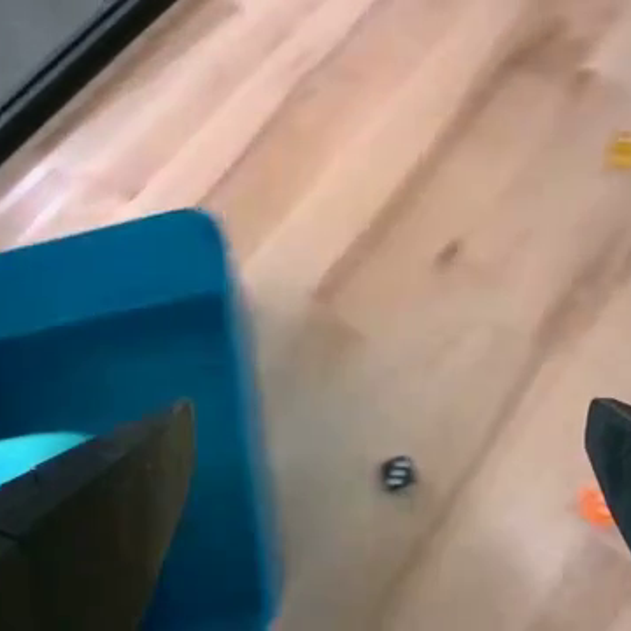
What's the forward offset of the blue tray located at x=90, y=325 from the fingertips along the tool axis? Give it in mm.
201 mm
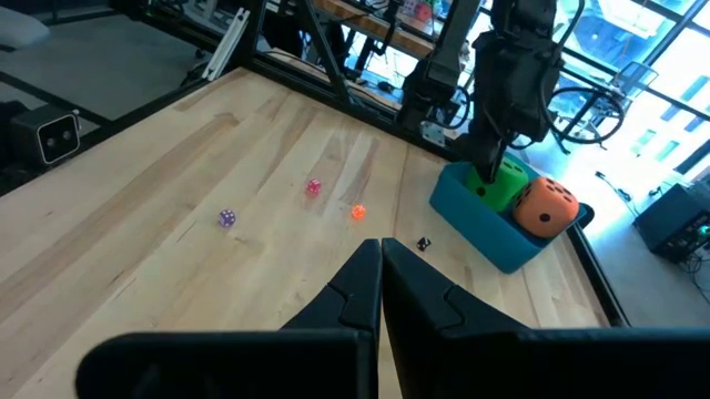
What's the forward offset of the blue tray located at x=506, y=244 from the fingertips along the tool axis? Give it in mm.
351 mm
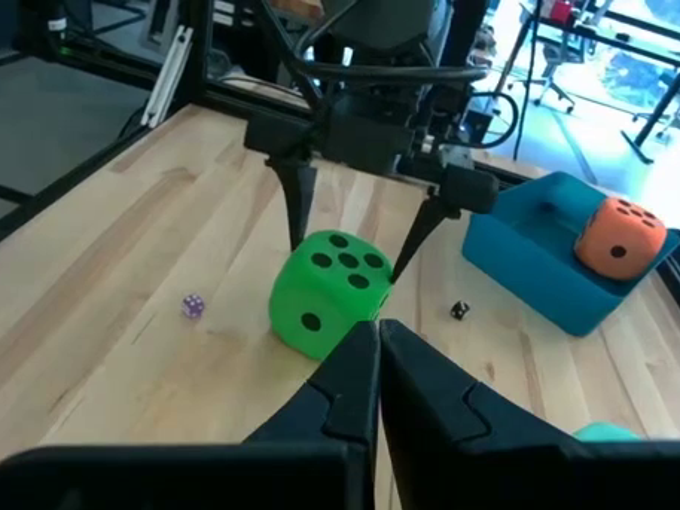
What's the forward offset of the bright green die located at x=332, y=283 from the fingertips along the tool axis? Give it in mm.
231 mm
